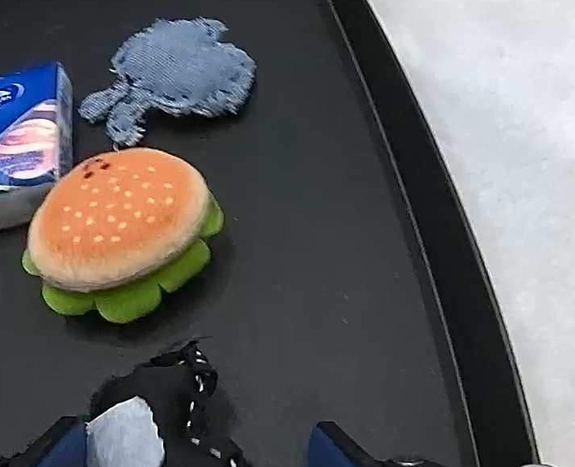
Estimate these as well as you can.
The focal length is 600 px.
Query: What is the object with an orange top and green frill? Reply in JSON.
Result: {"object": "hamburger plush"}
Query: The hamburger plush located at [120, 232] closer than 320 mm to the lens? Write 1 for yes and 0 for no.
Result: 1
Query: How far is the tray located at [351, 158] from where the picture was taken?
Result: About 221 mm
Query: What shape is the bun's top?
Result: A rounded dome
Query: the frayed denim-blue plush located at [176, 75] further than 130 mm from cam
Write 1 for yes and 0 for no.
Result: 1
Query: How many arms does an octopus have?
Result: An octopus has eight arms.
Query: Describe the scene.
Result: A few items lie on a dark surface with a raised black edge, including a soft toy burger, a frayed piece of blue denim and part of a blue pack. A black item with a pale patch is at the bottom, and a white surface lies beyond the edge on the right.
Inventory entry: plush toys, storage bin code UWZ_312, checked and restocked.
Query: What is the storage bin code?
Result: The storage bin code is UWZ_312.
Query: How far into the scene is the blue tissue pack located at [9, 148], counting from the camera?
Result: About 205 mm
